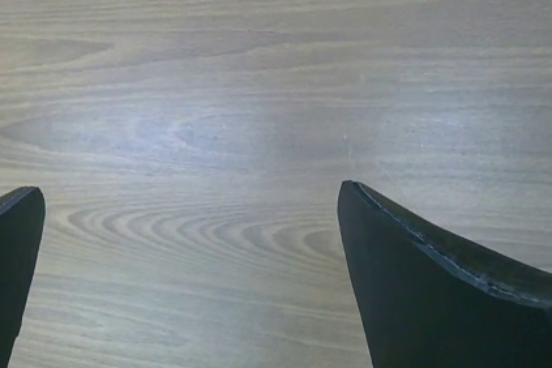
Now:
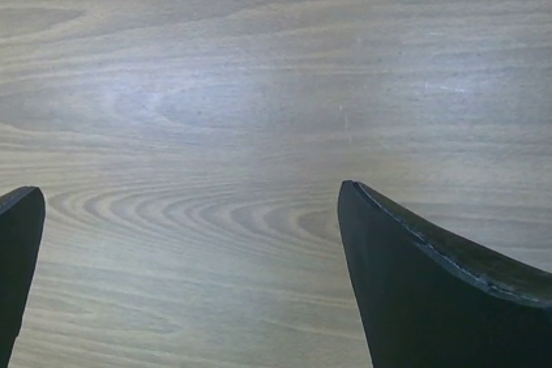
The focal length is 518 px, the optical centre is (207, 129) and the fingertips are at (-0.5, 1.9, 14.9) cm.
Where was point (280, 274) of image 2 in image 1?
[288, 289]
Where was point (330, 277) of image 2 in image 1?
[333, 292]
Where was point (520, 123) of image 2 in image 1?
[504, 153]
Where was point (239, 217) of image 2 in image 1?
[250, 235]
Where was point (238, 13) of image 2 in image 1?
[254, 50]
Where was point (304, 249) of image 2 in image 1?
[310, 266]
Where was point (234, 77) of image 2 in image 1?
[249, 107]
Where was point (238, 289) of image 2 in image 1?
[247, 303]
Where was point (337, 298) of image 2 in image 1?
[339, 312]
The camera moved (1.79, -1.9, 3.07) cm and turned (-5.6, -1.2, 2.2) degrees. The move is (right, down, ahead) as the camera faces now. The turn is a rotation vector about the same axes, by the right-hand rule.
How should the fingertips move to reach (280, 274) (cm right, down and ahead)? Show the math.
Match in image 1: (288, 289)
Lens distortion: small
Without the rotation = (288, 289) rotated by (5.6, 1.2, -2.2) degrees = (302, 232)
Disparity in y = 232 − 274 = -42 px
Pixels from centre = 232 − 129 = 103 px
Depth = (focal length × move down − pixels from centre × move ahead) / disparity = (518 × (-1.9) − 103 × 3.07) / (-42) = (-984.2 − 316.21) / (-42) = -1300.41 / (-42) = 31.0 cm
Right of the camera = (x − centre x) × depth / focal length = (280 − 207) × 31.0 / 518 = 4.4 cm
Down from the camera = (y − centre y) × depth / focal length = (274 − 129) × 31.0 / 518 = 8.7 cm
Offset = (right, down, depth) − fingertips = (4.4, 8.7, 31.0) − (-0.5, 1.9, 14.9) = (4.9, 6.8, 16.1) cm
Between the fingers? no
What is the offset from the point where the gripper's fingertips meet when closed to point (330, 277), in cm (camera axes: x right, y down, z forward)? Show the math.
Match in image 1: (333, 292)
Lens distortion: small
Without the rotation = (333, 292) rotated by (5.6, 1.2, -2.2) degrees = (346, 234)
Disparity in y = 234 − 277 = -43 px
Pixels from centre = 234 − 129 = 105 px
Depth = (focal length × move down − pixels from centre × move ahead) / disparity = (518 × (-1.9) − 105 × 3.07) / (-43) = (-984.2 − 322.35) / (-43) = -1306.55 / (-43) = 30.4 cm
Right of the camera = (x − centre x) × depth / focal length = (330 − 207) × 30.4 / 518 = 7.2 cm
Down from the camera = (y − centre y) × depth / focal length = (277 − 129) × 30.4 / 518 = 8.7 cm
Offset = (right, down, depth) − fingertips = (7.2, 8.7, 30.4) − (-0.5, 1.9, 14.9) = (7.7, 6.8, 15.5) cm
Between the fingers? no
